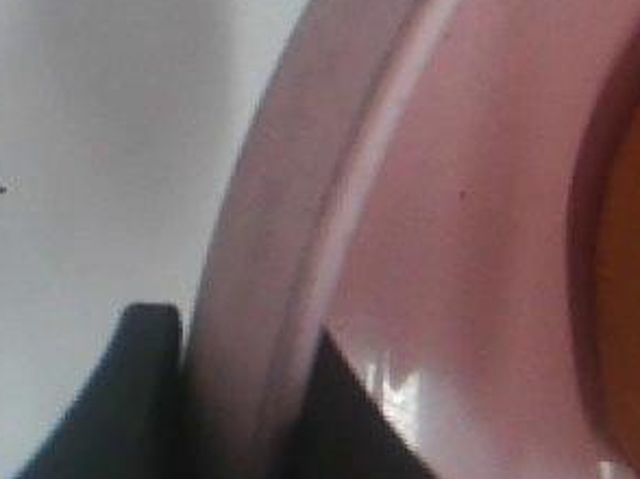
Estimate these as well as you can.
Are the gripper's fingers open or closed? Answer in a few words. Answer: Open, around the rim
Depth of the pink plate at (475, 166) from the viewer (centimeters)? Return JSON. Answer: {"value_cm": 14}
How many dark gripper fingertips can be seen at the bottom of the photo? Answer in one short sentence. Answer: There are two dark fingertips in view.
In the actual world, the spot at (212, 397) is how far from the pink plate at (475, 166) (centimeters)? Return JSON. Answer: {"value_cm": 6}
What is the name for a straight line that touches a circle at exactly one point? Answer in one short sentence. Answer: It is called a tangent.
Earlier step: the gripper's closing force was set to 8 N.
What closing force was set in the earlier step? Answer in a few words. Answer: 8 N
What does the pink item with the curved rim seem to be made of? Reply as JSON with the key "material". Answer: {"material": "plastic"}
